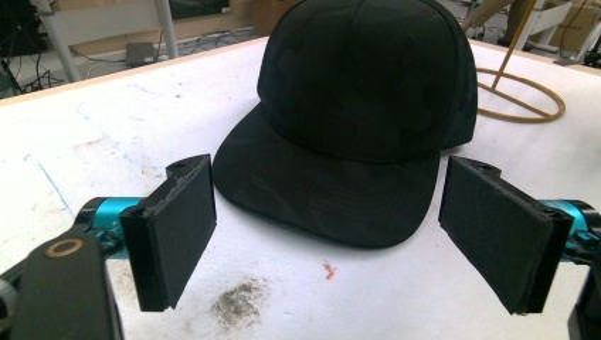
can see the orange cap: N
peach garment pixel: not in the image
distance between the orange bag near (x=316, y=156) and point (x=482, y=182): not visible
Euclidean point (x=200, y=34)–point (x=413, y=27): 113.7 inches
